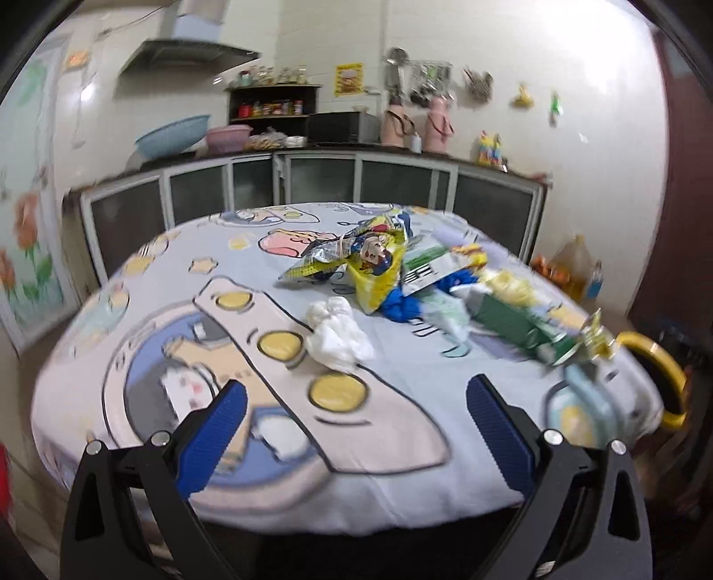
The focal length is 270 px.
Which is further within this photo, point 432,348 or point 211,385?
point 432,348

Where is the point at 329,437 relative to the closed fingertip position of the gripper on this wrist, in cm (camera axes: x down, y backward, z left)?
(5.8, -4.3, 1.8)

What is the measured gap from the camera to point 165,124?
129.7 centimetres

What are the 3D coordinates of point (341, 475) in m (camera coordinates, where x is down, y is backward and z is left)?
(0.110, -0.151, 0.009)

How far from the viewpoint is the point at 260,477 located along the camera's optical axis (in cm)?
14.5

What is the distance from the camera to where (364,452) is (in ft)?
0.539

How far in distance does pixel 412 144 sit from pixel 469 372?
1704mm

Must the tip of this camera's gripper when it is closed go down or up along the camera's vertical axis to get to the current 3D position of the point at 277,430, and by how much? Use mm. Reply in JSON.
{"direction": "down", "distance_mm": 56}

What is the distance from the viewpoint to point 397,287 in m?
0.306

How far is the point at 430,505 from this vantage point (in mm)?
140

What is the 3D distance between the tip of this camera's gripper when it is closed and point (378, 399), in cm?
8.3

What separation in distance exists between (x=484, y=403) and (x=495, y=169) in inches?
57.27

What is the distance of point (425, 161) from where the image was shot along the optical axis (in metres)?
1.309

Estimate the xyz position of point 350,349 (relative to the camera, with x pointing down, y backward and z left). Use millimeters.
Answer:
(38, -229, 4)

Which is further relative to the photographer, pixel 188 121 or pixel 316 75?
pixel 316 75

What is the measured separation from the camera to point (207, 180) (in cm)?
135.3

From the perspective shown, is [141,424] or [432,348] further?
[432,348]

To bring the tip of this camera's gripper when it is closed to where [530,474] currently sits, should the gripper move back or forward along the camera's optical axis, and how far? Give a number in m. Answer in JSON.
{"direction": "back", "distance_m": 0.077}

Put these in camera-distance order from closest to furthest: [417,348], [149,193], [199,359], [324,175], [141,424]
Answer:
1. [141,424]
2. [199,359]
3. [417,348]
4. [149,193]
5. [324,175]

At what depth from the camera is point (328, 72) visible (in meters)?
1.712

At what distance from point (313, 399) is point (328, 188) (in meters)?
1.705

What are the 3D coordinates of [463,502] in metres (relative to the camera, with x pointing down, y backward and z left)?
(0.135, -0.140, -0.073)

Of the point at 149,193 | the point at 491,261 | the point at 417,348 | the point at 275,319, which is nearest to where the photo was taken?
the point at 417,348

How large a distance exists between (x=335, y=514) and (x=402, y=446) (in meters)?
0.066

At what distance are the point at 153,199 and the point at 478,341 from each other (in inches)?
61.72

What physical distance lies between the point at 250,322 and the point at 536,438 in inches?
11.07

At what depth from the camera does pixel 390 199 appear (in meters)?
1.521
